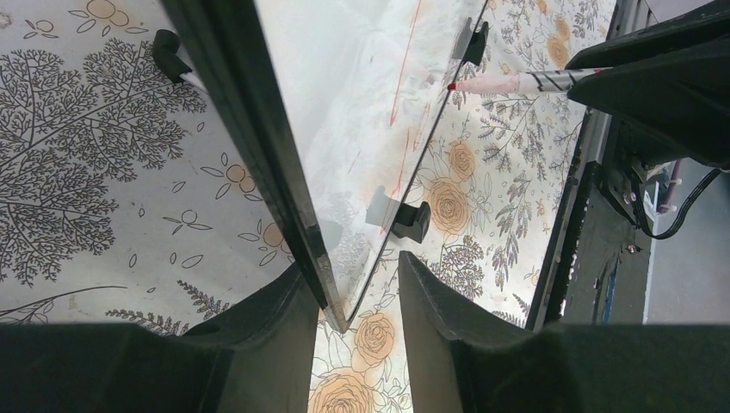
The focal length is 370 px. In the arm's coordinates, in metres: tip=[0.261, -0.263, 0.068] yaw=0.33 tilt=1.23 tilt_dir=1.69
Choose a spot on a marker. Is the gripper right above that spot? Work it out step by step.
Marker: at (533, 82)
Going straight down, the gripper lands at: (361, 256)
Gap right in the image ≈ 0.066 m
Gap up in the image ≈ 0.081 m
Image right, in the arm's axes = (cos(yaw), sin(yaw)) = (cos(0.33), sin(0.33)) = (0.946, 0.324)
Image up, in the arm's axes = (-sin(yaw), cos(yaw)) = (-0.324, 0.946)
Move = gap right · image right + gap up · image up = 0.066 · (0.946, 0.324) + 0.081 · (-0.324, 0.946) = (0.036, 0.098) m
New position = tip + move = (0.261, -0.263) + (0.036, 0.098) = (0.297, -0.165) m
Length of the move = √(0.036² + 0.098²) = 0.104 m
Lined up (within 0.02 m)? 0.104 ≥ 0.02, so no
